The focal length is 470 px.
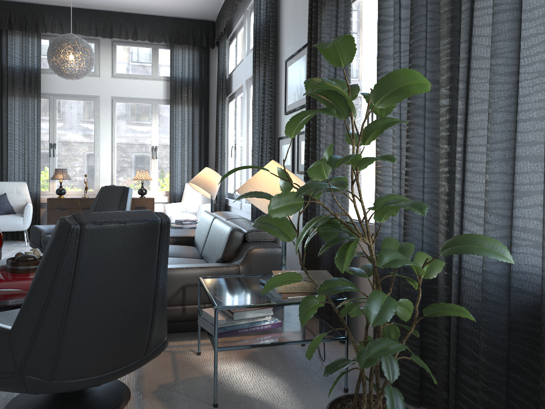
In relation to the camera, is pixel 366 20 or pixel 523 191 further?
pixel 366 20

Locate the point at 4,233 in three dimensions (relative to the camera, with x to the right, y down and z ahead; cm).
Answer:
(-371, 66, 653)

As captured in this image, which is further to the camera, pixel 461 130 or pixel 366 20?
pixel 366 20

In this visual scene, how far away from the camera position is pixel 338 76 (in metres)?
2.75

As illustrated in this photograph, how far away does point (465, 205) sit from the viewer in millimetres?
1602

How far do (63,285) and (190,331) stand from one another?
4.76 ft

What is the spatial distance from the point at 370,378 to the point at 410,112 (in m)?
1.06

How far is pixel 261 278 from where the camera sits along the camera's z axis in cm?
237

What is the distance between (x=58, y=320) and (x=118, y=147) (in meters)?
5.86

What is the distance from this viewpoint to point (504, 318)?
1451mm

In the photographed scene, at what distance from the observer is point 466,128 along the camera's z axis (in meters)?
1.60

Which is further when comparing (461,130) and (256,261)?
(256,261)

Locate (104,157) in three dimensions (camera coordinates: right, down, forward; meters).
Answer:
(-2.49, -0.41, 6.96)

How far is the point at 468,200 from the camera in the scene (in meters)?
1.59

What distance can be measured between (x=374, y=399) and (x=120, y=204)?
3.80 m

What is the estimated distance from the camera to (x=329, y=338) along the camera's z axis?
6.66 feet

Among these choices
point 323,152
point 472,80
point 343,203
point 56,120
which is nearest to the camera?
point 472,80

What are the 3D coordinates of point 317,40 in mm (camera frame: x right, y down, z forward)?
(294, -946, 3081)

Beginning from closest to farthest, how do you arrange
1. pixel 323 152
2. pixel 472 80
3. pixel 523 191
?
pixel 523 191
pixel 472 80
pixel 323 152

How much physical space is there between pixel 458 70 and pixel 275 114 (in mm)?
2652

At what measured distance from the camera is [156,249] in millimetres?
1644

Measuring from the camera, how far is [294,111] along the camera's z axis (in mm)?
3783

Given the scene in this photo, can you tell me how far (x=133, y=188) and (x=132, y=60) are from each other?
1904 millimetres
